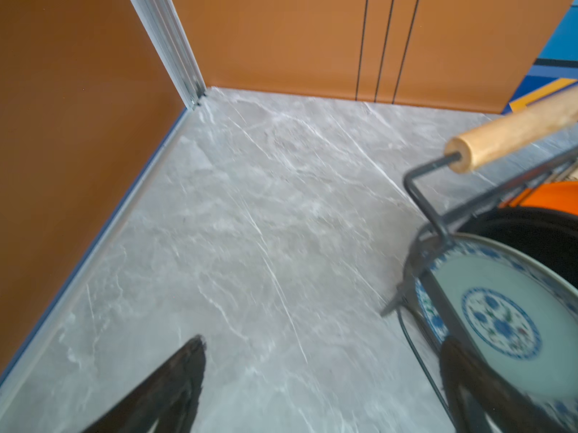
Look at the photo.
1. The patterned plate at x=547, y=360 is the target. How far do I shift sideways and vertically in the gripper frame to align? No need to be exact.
Move 15 centimeters right and 7 centimeters down.
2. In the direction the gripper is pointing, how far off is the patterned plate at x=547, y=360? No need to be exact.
Roughly 4 centimeters.
